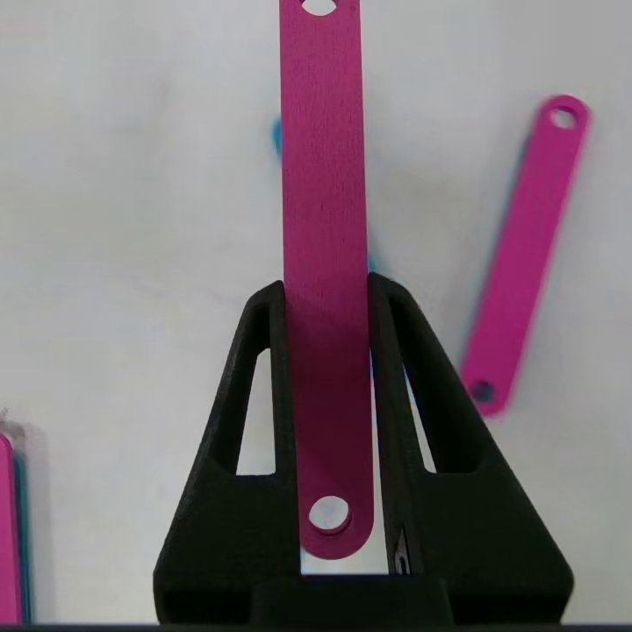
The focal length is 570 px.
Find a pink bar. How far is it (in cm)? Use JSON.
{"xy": [517, 273], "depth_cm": 21.2}
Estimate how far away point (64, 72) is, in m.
0.25
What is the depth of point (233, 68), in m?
0.25
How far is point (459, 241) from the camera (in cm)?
22.9
